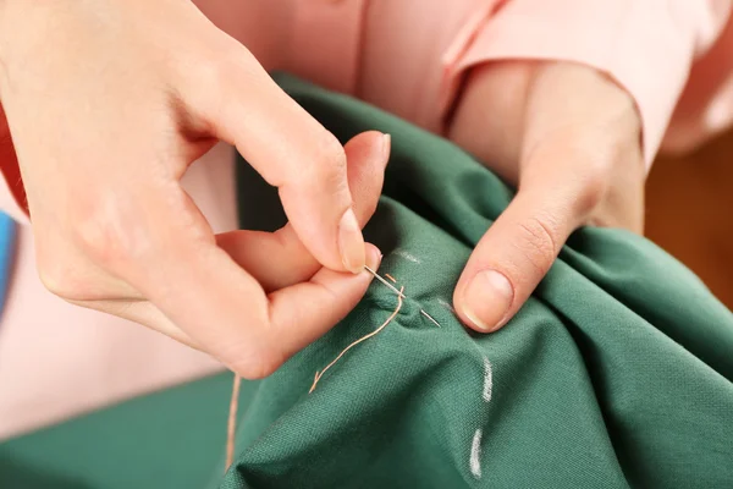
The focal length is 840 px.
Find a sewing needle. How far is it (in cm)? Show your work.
Pixel: (398, 294)
Endpoints: (364, 265), (439, 325)
Apparent span = √((439 - 364)² + (325 - 265)²) = 96 px
Actual span ≈ 2.7 cm
Depth = focal length · actual span / apparent span = 840 · 2.7 / 96 = 23.6 cm
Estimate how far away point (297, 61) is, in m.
0.346
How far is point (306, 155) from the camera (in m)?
0.213
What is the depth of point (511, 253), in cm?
25.3
